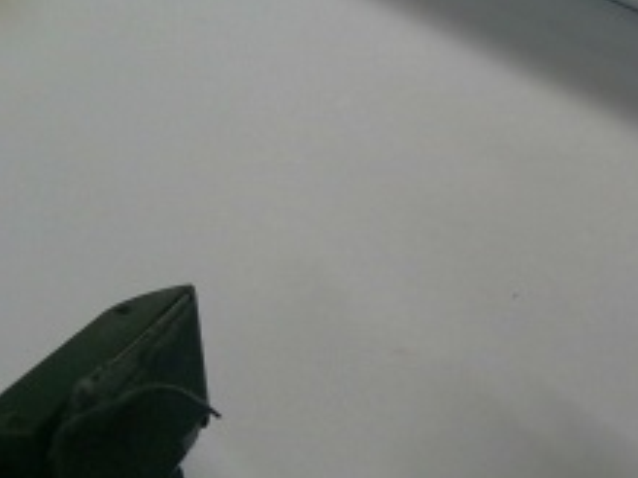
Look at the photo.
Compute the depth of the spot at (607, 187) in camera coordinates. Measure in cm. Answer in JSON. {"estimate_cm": 16.2}
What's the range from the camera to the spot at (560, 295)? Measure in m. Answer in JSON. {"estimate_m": 0.148}
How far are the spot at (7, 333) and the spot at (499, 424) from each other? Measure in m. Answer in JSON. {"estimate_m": 0.128}
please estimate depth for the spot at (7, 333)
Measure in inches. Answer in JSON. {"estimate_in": 7.0}
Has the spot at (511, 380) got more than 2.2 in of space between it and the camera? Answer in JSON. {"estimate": true}
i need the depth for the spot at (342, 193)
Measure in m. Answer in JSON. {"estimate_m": 0.180}
